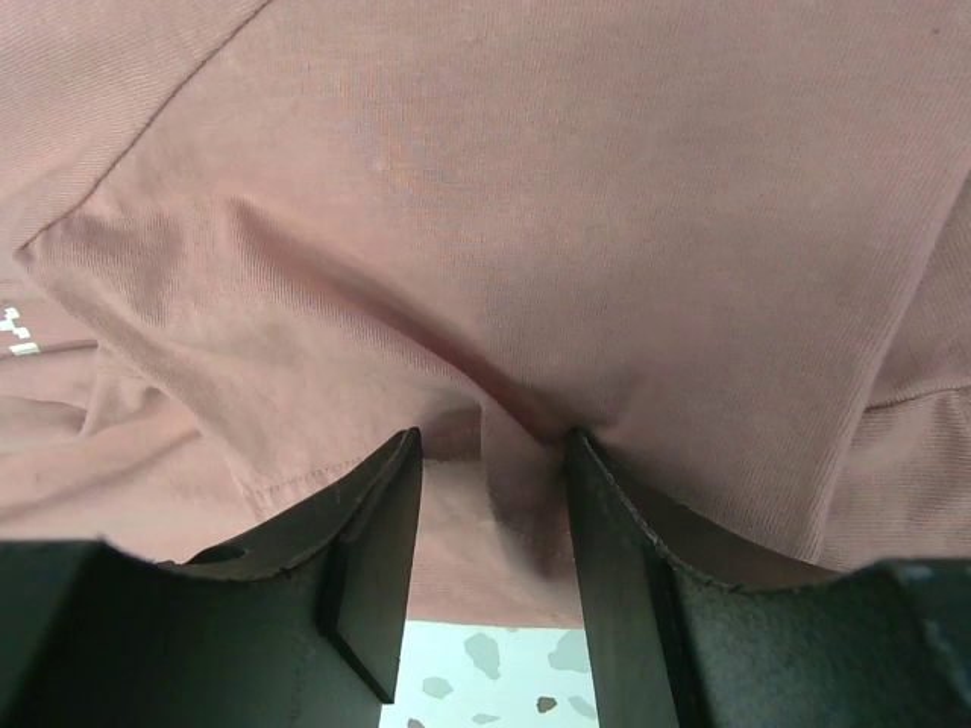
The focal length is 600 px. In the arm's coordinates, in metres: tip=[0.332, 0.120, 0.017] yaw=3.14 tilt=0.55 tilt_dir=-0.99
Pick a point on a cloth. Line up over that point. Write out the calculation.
Cloth: at (308, 228)
Going straight down, the gripper lands at: (492, 445)
Error right in the image ≈ -0.046 m
Error up in the image ≈ 0.051 m
Image right, in the arm's axes = (cos(yaw), sin(yaw)) = (cos(3.14), sin(3.14)) = (-1.000, 0.002)
Image up, in the arm's axes = (-sin(yaw), cos(yaw)) = (-0.002, -1.000)
Move = error right * image right + error up * image up = -0.046 * (-1.000, 0.002) + 0.051 * (-0.002, -1.000) = (0.046, -0.051) m
New position = tip + move = (0.332, 0.120) + (0.046, -0.051) = (0.378, 0.069) m
Length of the move = sqrt(0.046^2 + (-0.051)^2) = 0.069 m
Lined up before moving (within 0.02 m)? 0.069 >= 0.02, so no
